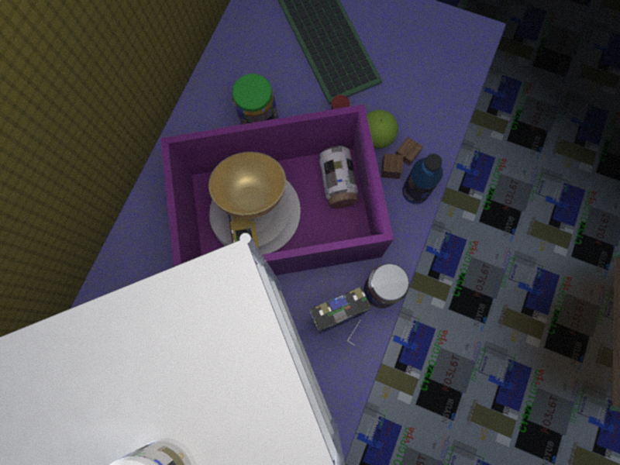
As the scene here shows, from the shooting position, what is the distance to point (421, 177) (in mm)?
893

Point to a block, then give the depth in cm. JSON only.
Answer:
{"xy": [391, 166], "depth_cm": 99.6}

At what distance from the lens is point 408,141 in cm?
101.9

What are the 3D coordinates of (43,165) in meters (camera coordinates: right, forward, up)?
(-0.511, 0.920, 0.128)

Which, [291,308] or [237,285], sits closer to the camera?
[237,285]

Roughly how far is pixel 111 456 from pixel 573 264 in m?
1.854

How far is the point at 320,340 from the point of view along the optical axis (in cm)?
95.6

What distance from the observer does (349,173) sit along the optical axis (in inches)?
38.16

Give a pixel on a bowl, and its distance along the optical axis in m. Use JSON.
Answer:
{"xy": [247, 184], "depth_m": 0.925}

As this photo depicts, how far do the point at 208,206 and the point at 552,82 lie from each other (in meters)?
1.722

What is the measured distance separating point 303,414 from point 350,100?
2.525 ft

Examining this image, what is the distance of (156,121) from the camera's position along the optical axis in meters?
1.268

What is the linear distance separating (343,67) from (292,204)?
342 mm

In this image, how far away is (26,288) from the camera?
101.4 centimetres

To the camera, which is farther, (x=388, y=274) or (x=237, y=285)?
(x=388, y=274)

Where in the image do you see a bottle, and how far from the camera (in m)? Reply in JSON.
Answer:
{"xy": [422, 179], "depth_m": 0.893}

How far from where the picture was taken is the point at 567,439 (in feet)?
5.650

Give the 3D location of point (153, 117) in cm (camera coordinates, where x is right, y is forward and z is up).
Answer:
(-40.6, 124.2, 29.7)

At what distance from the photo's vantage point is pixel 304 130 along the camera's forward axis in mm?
923

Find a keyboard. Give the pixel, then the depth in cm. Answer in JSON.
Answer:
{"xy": [331, 46], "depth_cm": 109.1}

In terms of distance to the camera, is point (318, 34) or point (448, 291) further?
point (448, 291)
